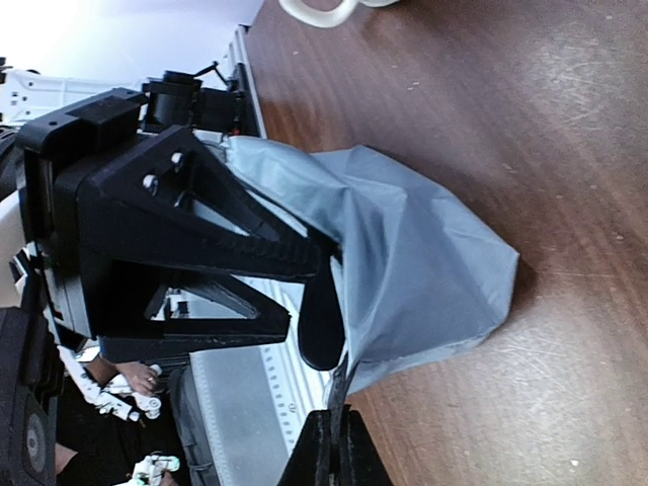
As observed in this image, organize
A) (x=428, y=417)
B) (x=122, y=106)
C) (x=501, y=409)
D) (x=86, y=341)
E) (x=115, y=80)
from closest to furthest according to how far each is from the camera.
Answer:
1. (x=122, y=106)
2. (x=86, y=341)
3. (x=501, y=409)
4. (x=428, y=417)
5. (x=115, y=80)

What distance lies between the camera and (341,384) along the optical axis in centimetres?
9.0

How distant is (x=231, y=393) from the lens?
0.506 meters

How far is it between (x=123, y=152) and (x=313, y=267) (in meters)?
0.078

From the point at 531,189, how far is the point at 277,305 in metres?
0.133

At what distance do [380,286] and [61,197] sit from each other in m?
0.100

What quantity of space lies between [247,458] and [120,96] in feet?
1.750

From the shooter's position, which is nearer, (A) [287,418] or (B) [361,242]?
(B) [361,242]

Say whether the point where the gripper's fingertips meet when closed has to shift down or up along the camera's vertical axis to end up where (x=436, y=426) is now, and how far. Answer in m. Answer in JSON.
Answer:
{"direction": "down", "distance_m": 0.064}

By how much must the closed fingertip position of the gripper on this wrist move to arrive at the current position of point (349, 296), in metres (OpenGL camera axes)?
(0.005, 0.038, -0.011)

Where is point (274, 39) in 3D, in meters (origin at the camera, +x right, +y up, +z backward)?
(-0.073, 0.269, -0.404)

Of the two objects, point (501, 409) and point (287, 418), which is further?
point (287, 418)

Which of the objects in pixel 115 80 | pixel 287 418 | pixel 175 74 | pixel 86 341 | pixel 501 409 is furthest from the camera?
pixel 115 80

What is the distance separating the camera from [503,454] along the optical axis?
15.0 centimetres

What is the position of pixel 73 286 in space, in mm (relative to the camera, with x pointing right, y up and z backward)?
(-85, -15, -91)

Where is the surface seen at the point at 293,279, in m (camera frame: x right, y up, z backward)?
(-0.012, -0.013, -0.117)

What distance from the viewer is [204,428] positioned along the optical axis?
0.778m

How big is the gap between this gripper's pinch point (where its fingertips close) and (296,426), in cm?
28.0

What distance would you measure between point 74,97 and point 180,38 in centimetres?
23.5

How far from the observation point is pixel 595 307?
0.395 feet

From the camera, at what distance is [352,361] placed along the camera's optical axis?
0.093 metres

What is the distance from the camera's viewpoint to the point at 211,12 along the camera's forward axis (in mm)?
501

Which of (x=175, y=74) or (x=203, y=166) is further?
(x=175, y=74)

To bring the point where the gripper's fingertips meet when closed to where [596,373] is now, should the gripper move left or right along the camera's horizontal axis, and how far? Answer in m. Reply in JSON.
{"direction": "right", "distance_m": 0.121}

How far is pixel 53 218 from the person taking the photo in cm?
8.2

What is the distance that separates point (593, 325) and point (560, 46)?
0.137 metres

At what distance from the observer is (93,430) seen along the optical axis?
28.19 inches
